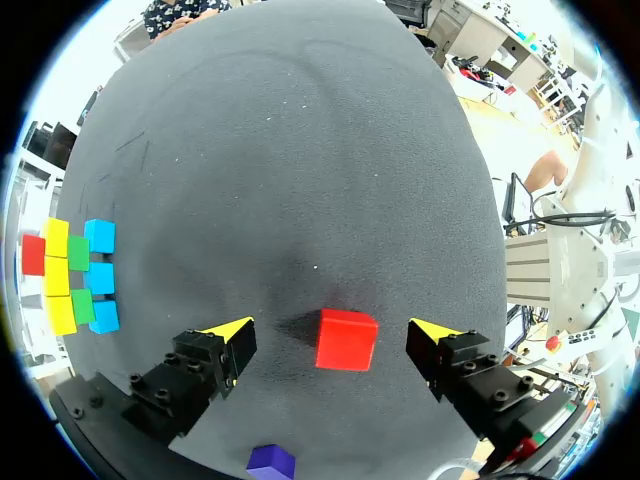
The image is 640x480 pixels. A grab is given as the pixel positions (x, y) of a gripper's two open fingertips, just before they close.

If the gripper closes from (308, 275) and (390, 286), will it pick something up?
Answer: No

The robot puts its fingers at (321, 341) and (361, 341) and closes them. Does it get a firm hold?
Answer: No

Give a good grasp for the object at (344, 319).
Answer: [[300, 328], [381, 337]]

